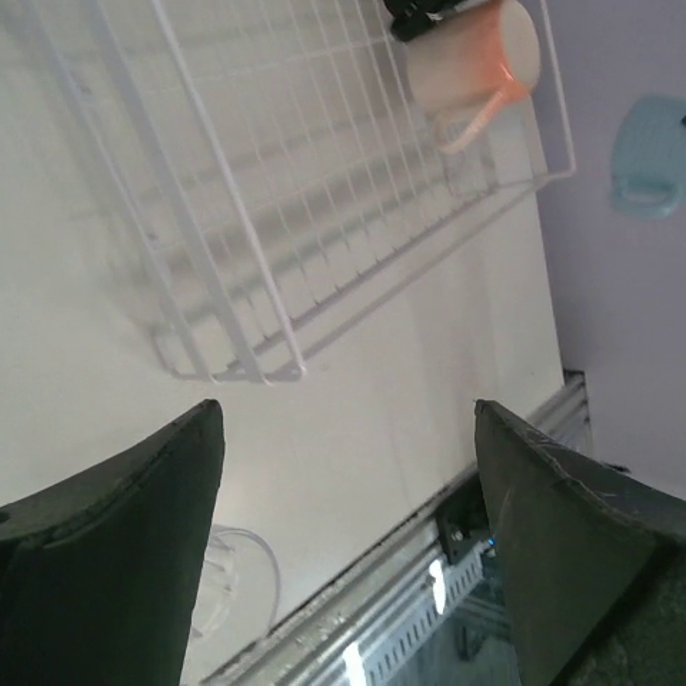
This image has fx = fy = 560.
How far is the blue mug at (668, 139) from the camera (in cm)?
55.0
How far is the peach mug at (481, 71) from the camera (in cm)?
46.7
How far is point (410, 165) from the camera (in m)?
0.56
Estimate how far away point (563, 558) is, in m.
0.09
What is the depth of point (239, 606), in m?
0.41
